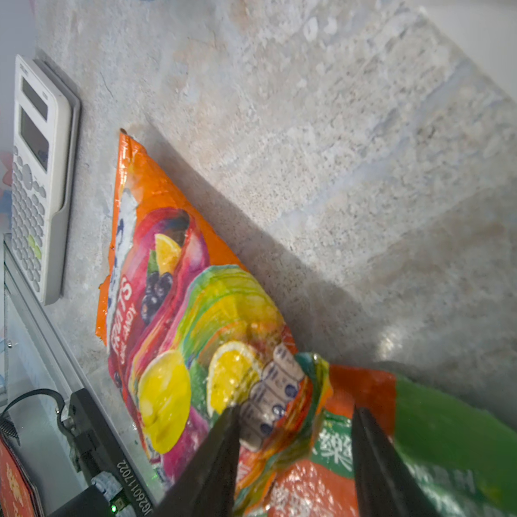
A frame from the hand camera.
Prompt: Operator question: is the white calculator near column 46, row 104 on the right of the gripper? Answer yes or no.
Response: No

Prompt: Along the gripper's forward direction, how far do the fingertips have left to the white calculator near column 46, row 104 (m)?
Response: Roughly 0.146 m ahead of the tips.

